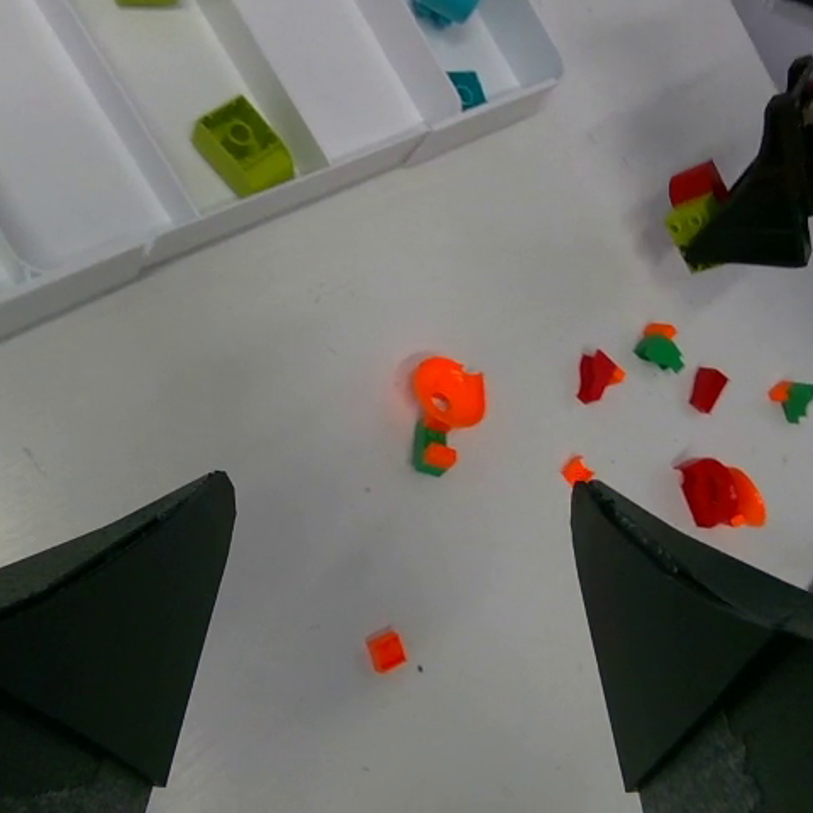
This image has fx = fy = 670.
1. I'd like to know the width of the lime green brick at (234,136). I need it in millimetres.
48 mm wide.
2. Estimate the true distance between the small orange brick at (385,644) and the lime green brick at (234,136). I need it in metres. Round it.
I'd say 0.28 m.
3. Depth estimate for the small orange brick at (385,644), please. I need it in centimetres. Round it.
Depth: 35 cm.
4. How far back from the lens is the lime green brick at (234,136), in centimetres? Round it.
35 cm from the camera.
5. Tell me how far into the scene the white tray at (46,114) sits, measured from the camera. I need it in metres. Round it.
0.32 m or so.
